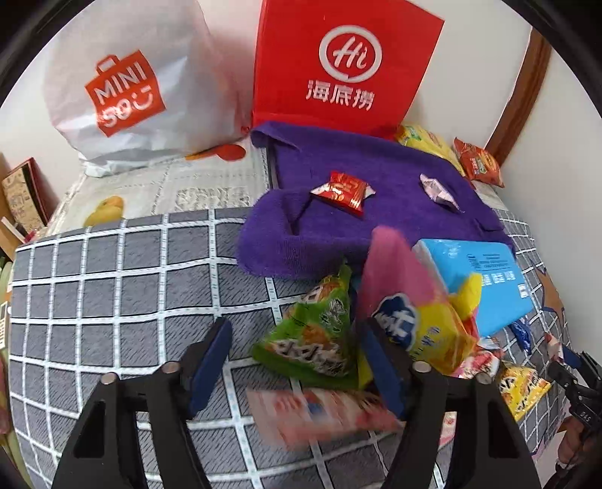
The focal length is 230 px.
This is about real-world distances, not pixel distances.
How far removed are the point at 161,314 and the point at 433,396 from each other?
16.5cm

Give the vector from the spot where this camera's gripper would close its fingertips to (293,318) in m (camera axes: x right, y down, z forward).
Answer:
(-0.002, -0.001, 0.002)

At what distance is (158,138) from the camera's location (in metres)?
0.212

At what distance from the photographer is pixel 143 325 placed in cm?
13.5

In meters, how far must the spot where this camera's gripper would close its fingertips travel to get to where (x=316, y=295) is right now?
0.022

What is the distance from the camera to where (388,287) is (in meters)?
0.112

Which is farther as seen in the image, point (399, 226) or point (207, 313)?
point (399, 226)

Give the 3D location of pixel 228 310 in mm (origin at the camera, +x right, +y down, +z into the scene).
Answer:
(-48, 35, 157)

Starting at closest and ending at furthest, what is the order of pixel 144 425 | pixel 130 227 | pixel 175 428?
pixel 175 428 → pixel 144 425 → pixel 130 227

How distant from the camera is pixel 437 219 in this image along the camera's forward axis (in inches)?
10.23

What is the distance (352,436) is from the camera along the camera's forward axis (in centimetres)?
11.8

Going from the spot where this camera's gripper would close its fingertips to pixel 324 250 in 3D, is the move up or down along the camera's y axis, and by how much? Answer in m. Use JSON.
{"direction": "up", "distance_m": 0.042}

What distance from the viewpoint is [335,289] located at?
4.75 inches

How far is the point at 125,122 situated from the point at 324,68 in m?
0.248

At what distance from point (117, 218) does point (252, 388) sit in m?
0.208

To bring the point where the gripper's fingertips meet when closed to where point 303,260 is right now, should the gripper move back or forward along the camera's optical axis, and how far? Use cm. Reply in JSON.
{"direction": "forward", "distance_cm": 3.0}

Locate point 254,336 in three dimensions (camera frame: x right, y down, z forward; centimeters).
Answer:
(-2.9, 5.1, 15.1)

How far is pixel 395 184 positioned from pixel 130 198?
334 mm

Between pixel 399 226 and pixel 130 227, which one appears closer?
pixel 130 227

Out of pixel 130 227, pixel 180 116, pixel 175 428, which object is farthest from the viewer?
pixel 180 116

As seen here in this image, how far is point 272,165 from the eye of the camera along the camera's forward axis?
237mm

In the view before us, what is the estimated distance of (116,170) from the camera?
0.726ft

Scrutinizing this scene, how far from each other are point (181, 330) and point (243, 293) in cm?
5.3

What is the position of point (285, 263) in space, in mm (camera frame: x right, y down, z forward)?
(-8, 1, 162)

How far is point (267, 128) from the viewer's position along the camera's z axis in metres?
0.244

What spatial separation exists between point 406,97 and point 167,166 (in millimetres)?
344
